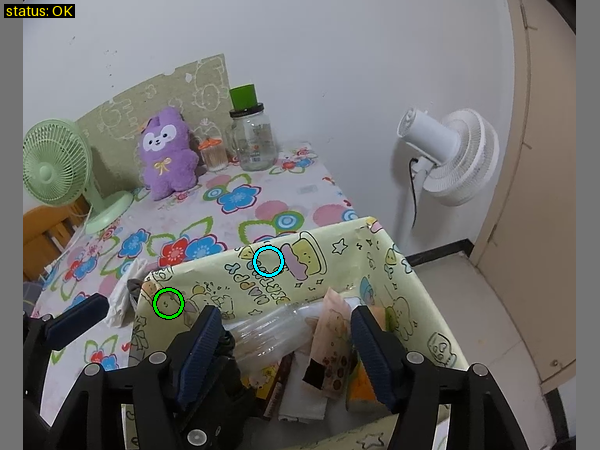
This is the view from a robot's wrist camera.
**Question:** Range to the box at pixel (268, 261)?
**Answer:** It's 181 mm away.

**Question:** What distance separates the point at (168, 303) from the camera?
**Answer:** 170 mm or so.

